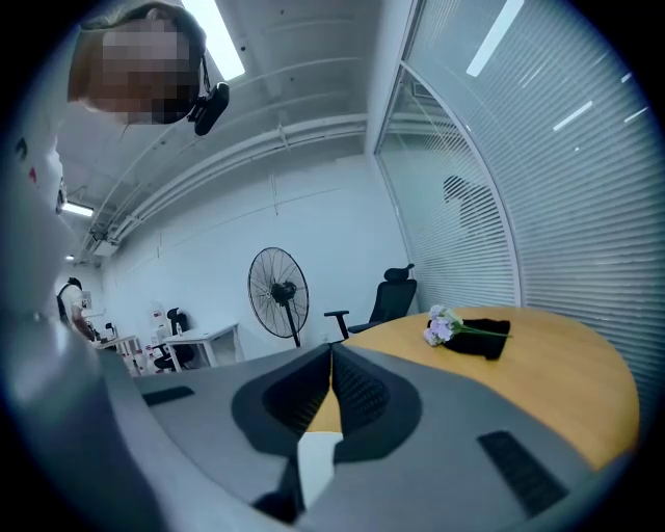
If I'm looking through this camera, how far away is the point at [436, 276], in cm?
114.3 cm.
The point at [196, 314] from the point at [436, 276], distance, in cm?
302.5 cm.
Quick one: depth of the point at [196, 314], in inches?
72.2 in.
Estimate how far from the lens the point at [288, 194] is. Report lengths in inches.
73.9 in.
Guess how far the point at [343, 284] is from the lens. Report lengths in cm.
178.1 cm.
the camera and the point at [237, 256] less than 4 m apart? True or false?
True.
